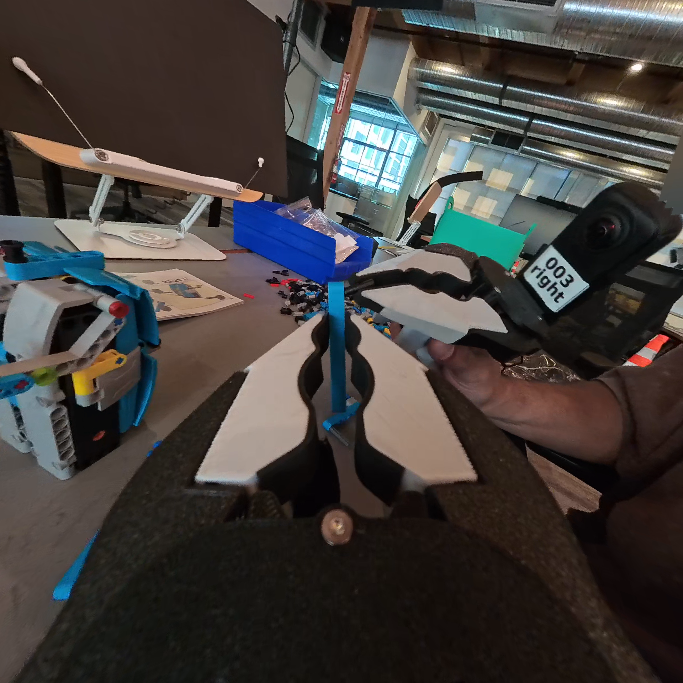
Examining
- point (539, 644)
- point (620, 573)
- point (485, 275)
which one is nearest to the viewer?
point (539, 644)

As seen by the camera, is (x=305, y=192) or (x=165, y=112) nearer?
(x=165, y=112)

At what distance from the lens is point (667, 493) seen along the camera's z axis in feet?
0.748

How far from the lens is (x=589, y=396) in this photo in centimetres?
30.8

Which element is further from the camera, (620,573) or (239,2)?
(239,2)

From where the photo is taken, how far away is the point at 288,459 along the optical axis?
6.7cm

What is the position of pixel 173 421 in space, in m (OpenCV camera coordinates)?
(-0.130, 0.061, 0.221)

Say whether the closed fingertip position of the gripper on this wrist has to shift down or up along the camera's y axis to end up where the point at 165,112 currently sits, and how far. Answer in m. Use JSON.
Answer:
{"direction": "up", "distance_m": 0.305}

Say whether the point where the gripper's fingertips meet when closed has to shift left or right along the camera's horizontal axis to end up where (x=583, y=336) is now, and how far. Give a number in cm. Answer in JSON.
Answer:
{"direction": "right", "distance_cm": 96.2}

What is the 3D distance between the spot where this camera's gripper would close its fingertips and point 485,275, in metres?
0.113

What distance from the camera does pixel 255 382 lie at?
0.090m

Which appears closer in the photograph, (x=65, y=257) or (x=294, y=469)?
(x=294, y=469)

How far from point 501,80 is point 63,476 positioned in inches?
247.70

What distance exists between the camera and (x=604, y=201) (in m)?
0.168

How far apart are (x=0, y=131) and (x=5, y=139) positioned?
1.02 inches

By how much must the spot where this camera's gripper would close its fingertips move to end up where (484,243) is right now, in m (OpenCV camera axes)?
(0.655, -0.434, 1.158)

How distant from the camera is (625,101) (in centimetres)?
376.4

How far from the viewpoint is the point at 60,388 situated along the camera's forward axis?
5.67 inches

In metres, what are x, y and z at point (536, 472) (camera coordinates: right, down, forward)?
(0.044, 0.030, 0.065)

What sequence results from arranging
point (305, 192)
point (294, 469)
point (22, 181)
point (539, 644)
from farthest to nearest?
point (22, 181) > point (305, 192) > point (294, 469) > point (539, 644)

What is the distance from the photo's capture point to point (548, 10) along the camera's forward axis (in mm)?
2313

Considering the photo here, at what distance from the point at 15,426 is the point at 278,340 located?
0.781ft

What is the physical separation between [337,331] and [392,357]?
4.7cm

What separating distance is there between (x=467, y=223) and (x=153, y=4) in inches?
49.91

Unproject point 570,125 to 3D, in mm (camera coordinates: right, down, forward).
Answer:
(3649, -3451, 4568)

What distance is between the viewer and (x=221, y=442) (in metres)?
0.071

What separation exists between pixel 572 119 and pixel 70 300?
632.5 centimetres
